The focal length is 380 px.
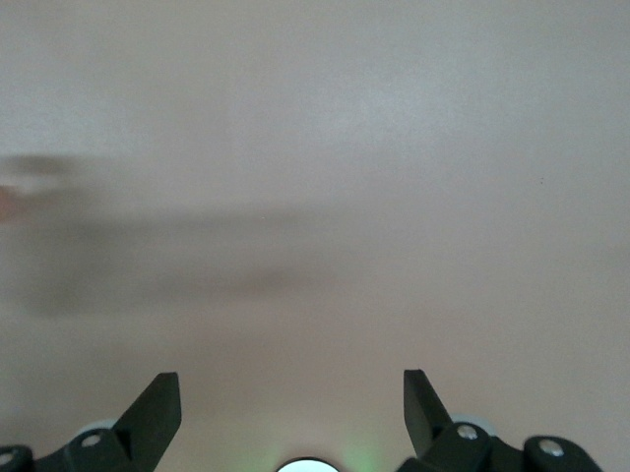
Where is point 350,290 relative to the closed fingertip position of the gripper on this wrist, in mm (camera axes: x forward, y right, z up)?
(456, 65, -26)

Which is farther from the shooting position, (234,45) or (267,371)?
(267,371)

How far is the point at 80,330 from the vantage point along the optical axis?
639mm

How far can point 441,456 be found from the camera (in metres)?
0.095

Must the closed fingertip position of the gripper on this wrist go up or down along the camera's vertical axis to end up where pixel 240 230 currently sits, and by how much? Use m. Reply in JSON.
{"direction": "up", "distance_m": 0.071}

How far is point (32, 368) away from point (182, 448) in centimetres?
29.5

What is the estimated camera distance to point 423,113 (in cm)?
56.1

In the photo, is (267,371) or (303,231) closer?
(303,231)

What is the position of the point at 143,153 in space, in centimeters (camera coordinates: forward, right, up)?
(58.2, -26.8, 12.9)

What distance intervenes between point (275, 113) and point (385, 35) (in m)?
0.193

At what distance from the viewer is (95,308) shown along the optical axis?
24.87 inches

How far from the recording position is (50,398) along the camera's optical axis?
0.666 m

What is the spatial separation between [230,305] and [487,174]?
45.5 centimetres

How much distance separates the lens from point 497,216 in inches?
23.22

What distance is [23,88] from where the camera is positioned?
565 millimetres

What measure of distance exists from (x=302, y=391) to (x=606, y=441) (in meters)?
0.541

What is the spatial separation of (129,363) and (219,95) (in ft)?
1.546

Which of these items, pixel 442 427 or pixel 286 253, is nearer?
pixel 442 427

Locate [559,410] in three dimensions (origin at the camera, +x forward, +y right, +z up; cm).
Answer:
(65.4, 42.0, -30.1)

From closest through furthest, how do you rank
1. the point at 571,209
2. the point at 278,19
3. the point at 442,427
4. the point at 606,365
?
the point at 442,427
the point at 278,19
the point at 571,209
the point at 606,365

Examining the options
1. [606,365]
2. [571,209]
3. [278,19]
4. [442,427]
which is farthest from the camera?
[606,365]

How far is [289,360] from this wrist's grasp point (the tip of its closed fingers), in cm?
50.6

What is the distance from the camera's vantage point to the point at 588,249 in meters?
0.597

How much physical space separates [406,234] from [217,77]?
1.217ft

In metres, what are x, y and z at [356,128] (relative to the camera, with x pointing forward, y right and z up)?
(0.568, 0.059, 0.163)

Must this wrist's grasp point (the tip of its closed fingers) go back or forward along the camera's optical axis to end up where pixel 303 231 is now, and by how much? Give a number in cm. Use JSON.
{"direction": "forward", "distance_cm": 43.8}

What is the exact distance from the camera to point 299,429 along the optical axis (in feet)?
2.207
